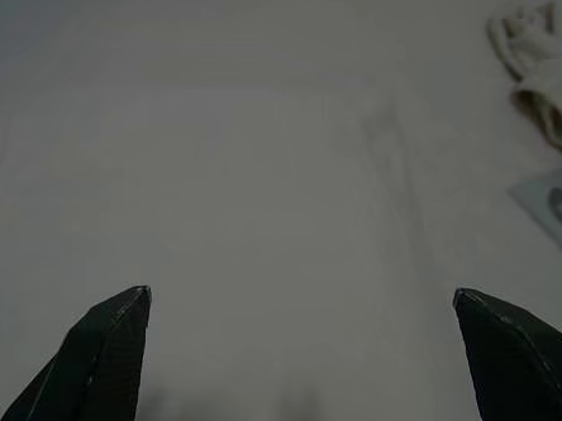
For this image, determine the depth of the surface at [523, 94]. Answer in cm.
66.9 cm

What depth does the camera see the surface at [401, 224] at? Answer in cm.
42.6 cm

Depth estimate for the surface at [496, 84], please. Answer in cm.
67.9 cm

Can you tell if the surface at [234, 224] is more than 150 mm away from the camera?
Yes

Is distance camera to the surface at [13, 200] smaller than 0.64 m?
Yes

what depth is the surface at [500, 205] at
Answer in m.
0.538 m

